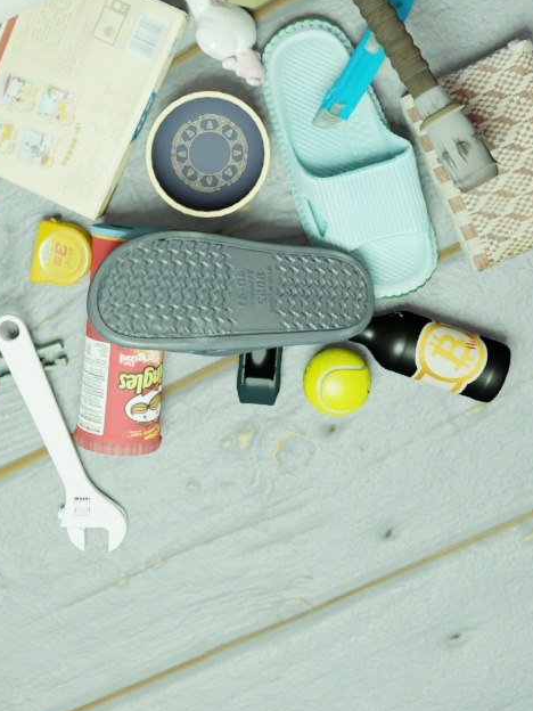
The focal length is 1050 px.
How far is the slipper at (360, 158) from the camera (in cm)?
96.1
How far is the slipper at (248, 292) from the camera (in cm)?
95.9
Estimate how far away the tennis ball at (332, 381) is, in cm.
100.3
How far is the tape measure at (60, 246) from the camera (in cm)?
102.7
